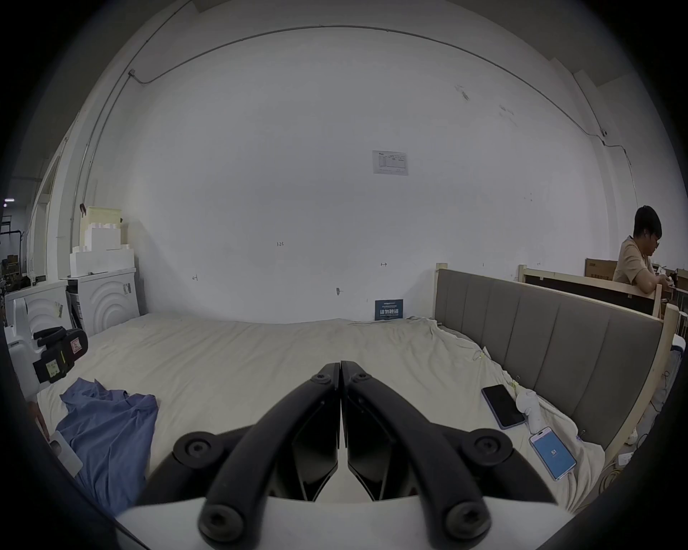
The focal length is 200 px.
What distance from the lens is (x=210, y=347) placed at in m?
0.737

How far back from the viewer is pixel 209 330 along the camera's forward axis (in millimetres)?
932

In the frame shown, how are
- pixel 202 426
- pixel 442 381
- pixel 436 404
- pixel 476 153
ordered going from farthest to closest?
pixel 476 153 > pixel 442 381 > pixel 436 404 > pixel 202 426

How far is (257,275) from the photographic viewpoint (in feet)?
3.852

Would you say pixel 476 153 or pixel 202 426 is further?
pixel 476 153

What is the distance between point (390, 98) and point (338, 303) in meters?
1.479

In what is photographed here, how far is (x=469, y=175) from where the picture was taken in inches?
45.11

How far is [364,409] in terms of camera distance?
0.231 feet

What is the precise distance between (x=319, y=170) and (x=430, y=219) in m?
0.751

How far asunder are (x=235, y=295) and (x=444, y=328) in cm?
122.5

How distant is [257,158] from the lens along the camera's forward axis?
1089mm

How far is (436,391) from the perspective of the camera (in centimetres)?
49.2

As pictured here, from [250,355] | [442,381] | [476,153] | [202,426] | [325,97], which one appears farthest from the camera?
[476,153]

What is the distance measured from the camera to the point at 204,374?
538 millimetres

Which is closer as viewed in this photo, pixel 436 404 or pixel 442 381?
pixel 436 404

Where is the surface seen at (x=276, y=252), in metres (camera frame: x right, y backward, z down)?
(-0.407, -1.165, -0.137)

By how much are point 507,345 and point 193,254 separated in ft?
5.676

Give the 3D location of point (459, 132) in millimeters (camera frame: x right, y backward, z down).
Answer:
(845, -1099, -1056)

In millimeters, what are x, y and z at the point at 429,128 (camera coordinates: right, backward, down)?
(592, -1098, -1023)

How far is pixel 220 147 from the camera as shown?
105.7 cm

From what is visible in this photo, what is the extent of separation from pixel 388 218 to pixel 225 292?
1.130 m

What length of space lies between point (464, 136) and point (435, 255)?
958 mm

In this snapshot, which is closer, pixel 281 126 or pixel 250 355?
pixel 250 355
